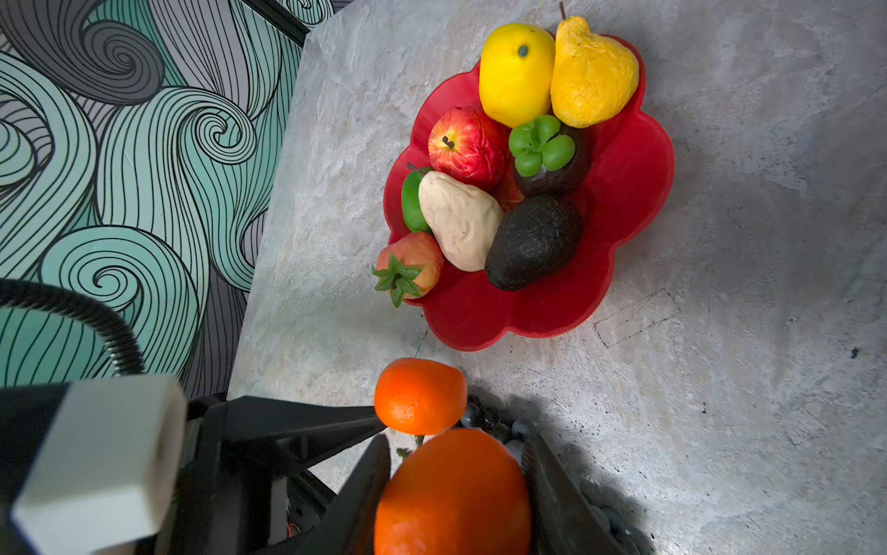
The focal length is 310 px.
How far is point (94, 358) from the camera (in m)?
0.492
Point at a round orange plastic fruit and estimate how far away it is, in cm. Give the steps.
Location: (451, 499)
Edge pixels: (384, 490), (527, 490)
Size in pixels = 527 - 384 = 143 px
Actual size ≈ 3.7 cm
Distance = focal length × actual size / size in pixels = 310 × 3.7 / 143 = 8.0 cm
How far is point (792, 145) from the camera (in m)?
0.194
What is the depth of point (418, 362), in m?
0.142
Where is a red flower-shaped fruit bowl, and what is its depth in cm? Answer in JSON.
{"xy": [638, 193], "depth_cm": 20.6}
